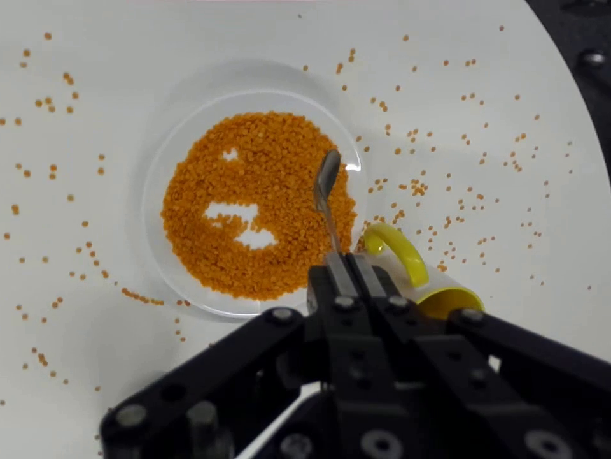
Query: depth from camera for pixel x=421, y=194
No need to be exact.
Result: 17 inches
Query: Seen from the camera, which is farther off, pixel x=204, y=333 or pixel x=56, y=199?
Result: Pixel x=204, y=333
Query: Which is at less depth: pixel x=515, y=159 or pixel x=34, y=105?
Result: Pixel x=34, y=105
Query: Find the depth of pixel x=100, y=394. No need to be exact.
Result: 14 inches
